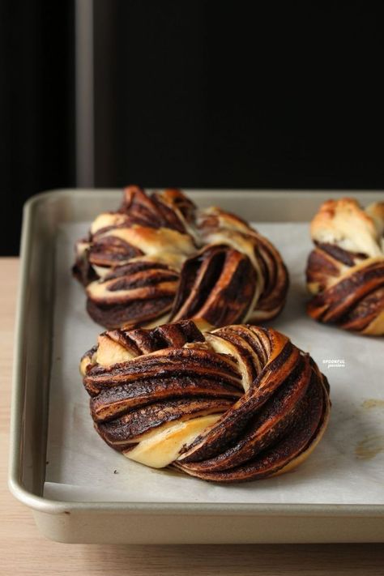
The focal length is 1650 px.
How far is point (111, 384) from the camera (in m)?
0.78
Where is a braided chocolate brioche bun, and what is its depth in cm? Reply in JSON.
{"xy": [206, 398], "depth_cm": 76.9}
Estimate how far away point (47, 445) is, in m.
0.79
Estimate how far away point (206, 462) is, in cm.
76.0
